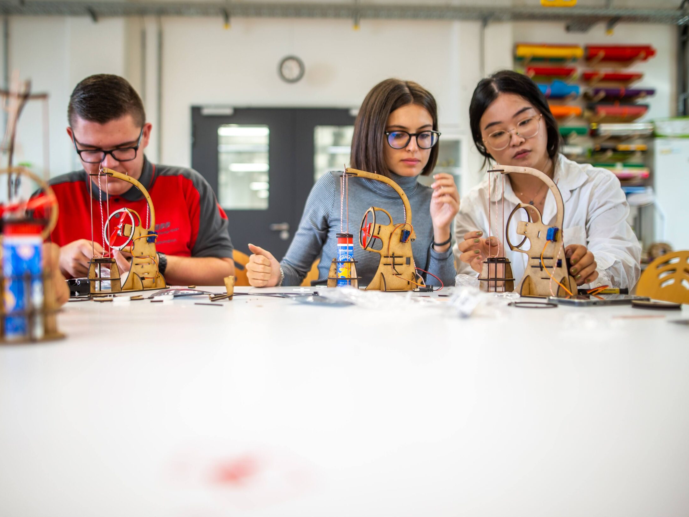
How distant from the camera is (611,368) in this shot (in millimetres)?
459

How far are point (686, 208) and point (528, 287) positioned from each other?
14.4ft

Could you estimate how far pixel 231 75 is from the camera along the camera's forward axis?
14.5ft

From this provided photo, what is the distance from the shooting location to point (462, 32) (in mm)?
4466

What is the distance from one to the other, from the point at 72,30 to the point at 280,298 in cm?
444

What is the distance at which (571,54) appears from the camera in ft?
14.7

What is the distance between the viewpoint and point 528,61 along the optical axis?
4571 mm

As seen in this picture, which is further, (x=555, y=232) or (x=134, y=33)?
(x=134, y=33)

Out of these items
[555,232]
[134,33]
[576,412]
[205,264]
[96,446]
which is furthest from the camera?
[134,33]

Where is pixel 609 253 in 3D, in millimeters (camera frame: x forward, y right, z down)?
(1453, 823, -17)

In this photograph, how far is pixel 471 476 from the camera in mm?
329

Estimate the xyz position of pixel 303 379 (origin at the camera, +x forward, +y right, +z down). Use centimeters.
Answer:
(41, -4, 11)

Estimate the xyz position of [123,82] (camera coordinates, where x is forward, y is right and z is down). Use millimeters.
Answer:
(1536, -774, -618)

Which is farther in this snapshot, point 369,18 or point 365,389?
point 369,18

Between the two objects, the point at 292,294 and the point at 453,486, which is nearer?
the point at 453,486

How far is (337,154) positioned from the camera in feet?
15.0

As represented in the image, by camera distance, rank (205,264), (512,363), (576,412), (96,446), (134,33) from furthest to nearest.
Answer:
(134,33) > (205,264) > (512,363) > (576,412) > (96,446)

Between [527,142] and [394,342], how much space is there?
1.38 metres

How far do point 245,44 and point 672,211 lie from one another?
4452mm

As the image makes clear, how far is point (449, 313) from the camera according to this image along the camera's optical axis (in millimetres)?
836

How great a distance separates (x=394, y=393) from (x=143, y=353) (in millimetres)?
279

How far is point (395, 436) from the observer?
348 mm

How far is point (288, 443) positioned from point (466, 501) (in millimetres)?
131
